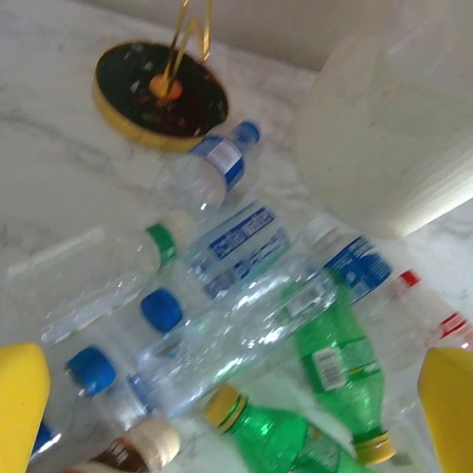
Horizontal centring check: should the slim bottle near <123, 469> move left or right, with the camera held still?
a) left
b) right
b)
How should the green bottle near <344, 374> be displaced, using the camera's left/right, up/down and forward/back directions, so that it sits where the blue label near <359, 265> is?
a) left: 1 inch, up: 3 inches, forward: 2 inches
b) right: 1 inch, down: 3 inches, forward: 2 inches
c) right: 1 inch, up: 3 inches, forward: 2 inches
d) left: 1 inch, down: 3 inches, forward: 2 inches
c)
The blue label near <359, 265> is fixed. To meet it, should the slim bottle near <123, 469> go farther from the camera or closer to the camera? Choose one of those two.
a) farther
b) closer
a)
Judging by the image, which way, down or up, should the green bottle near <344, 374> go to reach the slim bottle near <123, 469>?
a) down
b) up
a)
